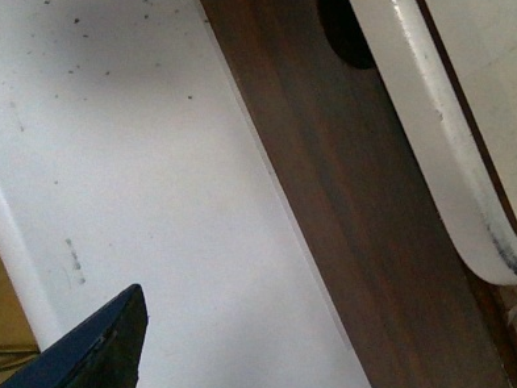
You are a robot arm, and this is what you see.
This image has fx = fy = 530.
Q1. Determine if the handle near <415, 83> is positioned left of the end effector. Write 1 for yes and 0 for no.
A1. 0

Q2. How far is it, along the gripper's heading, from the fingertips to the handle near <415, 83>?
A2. 3.5 cm

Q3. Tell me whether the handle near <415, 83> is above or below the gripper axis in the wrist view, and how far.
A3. up 3.1 cm

